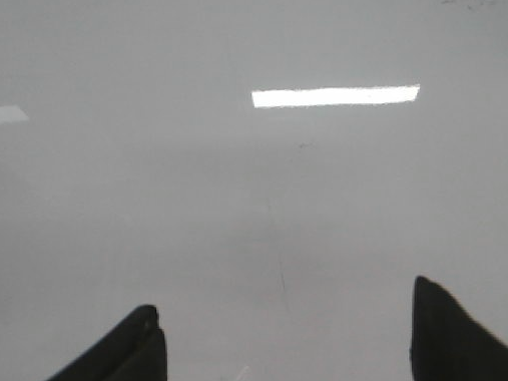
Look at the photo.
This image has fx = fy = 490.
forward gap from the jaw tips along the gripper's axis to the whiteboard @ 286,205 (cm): 21.3
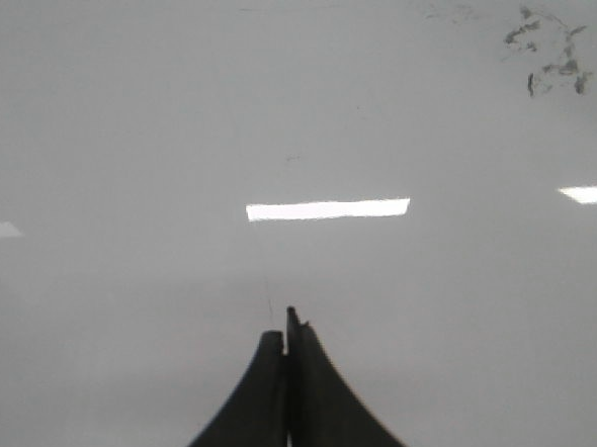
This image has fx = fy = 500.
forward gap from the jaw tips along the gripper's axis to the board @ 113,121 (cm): 22.7
